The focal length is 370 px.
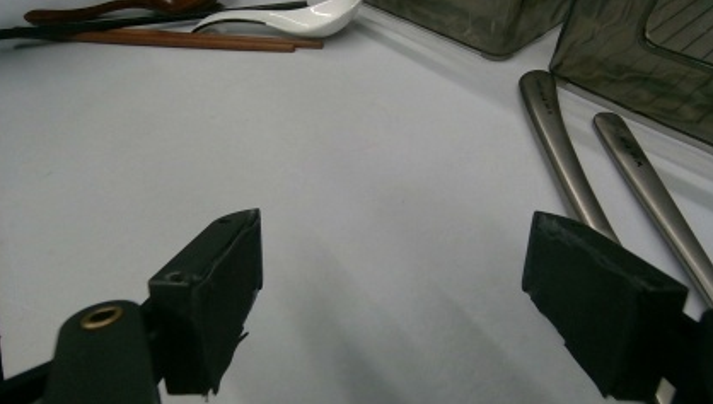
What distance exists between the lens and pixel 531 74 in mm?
191

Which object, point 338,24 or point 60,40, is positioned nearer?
point 338,24

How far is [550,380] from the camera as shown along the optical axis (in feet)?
0.355

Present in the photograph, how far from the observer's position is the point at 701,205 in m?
0.138

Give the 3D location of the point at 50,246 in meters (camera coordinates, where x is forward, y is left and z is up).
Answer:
(0.162, 0.136, -0.020)

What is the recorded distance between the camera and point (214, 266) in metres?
0.066

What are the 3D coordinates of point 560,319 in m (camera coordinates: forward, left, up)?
(0.083, -0.046, -0.027)

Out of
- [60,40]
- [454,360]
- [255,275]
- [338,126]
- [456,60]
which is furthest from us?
[60,40]

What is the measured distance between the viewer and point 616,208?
14.3 centimetres

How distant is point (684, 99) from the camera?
0.155 metres

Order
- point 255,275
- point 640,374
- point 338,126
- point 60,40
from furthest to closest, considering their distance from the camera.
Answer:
point 60,40 → point 338,126 → point 255,275 → point 640,374

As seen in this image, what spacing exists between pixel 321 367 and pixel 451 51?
18.9 cm

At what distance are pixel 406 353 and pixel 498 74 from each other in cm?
15.8

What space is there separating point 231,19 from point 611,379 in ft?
0.930

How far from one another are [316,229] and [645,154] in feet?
0.471

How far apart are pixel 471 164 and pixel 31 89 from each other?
0.294m

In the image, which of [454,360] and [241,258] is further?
[454,360]

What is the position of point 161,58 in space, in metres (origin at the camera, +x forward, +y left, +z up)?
(0.257, 0.137, 0.100)

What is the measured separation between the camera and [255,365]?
120mm

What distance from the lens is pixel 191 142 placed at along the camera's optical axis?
0.642 ft

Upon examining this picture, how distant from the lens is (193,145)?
19.4cm

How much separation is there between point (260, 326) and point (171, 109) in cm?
15.2

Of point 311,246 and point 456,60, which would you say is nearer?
point 311,246
